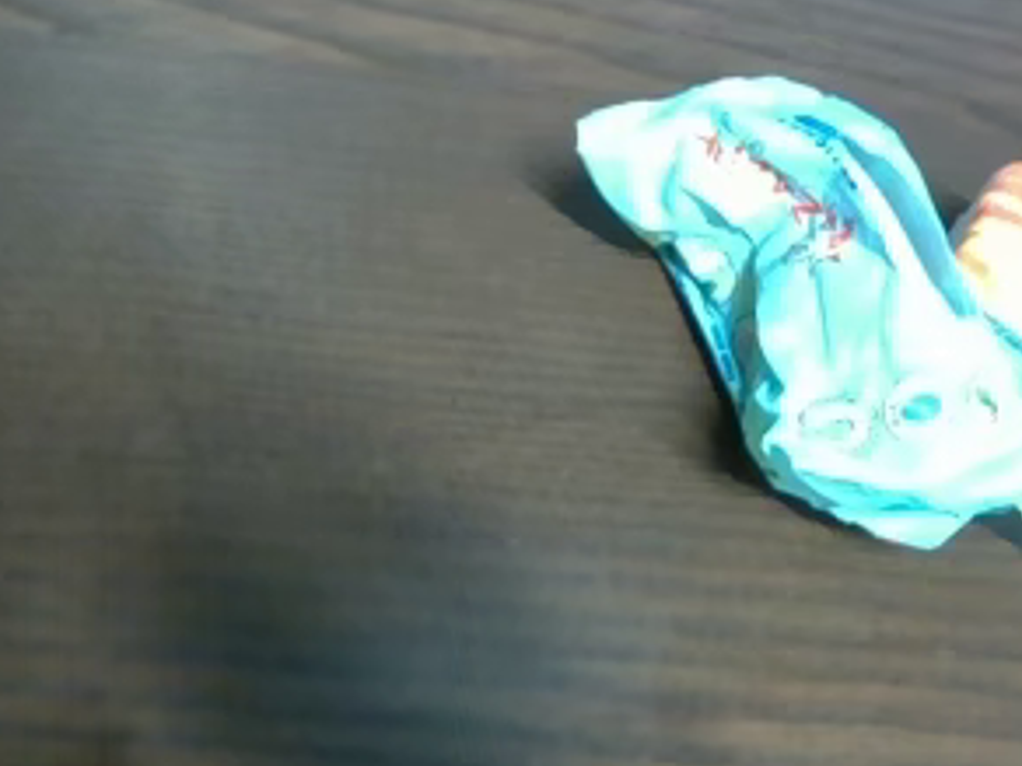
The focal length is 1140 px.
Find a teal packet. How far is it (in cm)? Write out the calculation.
Position in the image: (757, 180)
Edge pixels: (704, 85), (959, 527)
Size in pixels = sqrt((959 - 704)**2 + (527 - 85)**2) = 510 px
Actual size ~ 10.3 cm
Distance from the camera = focal length * actual size / size in pixels = 1140 * 10.3 / 510 = 23.0 cm
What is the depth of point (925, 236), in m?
0.22
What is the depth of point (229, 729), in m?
0.19
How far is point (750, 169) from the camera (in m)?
0.23
